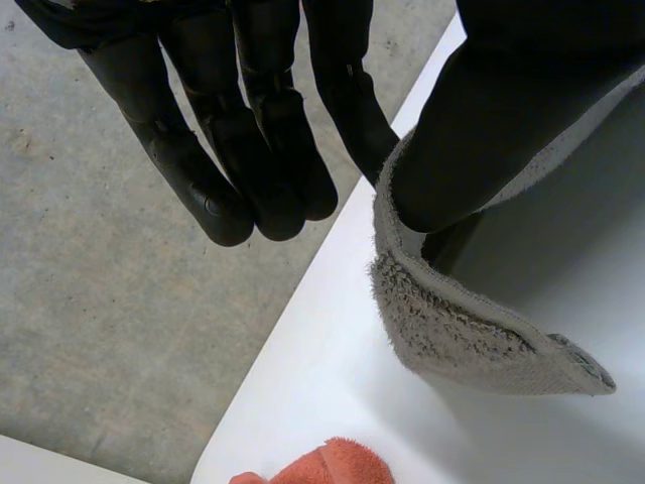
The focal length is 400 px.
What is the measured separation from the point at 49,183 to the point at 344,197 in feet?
1.35

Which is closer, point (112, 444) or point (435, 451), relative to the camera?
point (435, 451)

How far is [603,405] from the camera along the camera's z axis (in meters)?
0.19

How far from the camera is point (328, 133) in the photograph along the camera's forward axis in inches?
25.14

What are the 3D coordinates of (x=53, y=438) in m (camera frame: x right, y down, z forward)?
(-0.350, 0.250, 0.508)

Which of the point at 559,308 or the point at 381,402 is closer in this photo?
the point at 559,308

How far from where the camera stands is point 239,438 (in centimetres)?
50.6

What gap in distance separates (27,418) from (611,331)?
24.61 inches

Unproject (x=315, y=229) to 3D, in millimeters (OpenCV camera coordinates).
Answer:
(-12, -26, 636)

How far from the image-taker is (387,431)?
0.30m

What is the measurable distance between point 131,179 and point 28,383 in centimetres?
28.9

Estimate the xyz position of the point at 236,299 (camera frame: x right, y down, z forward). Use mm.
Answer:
(-131, 82, 593)

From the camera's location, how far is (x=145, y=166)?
0.54 metres

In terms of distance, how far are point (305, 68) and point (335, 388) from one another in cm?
47.8

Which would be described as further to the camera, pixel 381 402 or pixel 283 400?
pixel 283 400

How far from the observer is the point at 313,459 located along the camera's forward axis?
29.1 cm

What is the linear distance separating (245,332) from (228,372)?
6.5cm

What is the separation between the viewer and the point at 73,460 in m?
0.50

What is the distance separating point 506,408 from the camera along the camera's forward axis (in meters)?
0.23

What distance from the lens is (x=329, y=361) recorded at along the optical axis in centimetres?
42.8

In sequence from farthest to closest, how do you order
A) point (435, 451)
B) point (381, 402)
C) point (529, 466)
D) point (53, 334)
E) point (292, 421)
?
point (53, 334)
point (292, 421)
point (381, 402)
point (435, 451)
point (529, 466)

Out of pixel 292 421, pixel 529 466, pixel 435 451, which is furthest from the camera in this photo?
pixel 292 421

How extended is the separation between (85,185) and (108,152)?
5.2 cm
